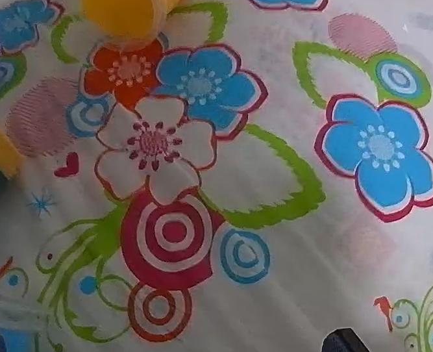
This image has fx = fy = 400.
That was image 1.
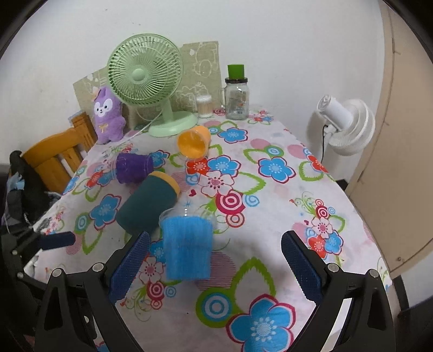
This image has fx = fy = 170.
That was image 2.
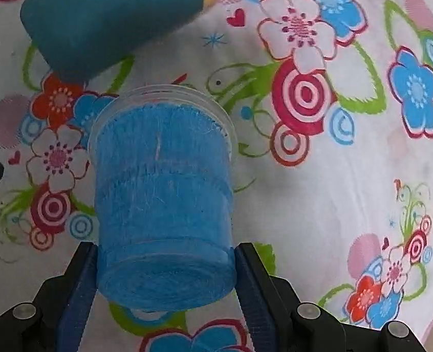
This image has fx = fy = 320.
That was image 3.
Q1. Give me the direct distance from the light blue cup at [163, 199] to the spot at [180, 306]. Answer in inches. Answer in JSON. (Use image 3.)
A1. {"answer_in": 2}

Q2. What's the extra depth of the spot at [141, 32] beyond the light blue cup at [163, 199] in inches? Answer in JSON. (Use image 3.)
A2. {"answer_in": 2}

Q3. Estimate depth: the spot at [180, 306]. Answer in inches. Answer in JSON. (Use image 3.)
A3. {"answer_in": 5}

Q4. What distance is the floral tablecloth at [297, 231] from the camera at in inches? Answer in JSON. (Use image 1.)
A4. {"answer_in": 8}

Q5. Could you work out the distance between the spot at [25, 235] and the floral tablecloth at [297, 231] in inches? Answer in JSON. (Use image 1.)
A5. {"answer_in": 6}

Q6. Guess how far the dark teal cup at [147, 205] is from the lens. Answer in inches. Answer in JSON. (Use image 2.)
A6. {"answer_in": 9}

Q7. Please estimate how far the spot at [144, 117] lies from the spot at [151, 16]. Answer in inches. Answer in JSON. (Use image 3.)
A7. {"answer_in": 3}

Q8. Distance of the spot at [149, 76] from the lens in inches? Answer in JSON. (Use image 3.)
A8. {"answer_in": 8}

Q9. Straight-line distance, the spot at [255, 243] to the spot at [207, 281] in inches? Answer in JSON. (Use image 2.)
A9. {"answer_in": 3}

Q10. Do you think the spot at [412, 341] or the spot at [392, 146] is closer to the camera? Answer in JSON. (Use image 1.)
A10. {"answer": "spot at [412, 341]"}

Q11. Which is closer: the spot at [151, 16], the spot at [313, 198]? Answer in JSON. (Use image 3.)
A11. {"answer": "spot at [151, 16]"}

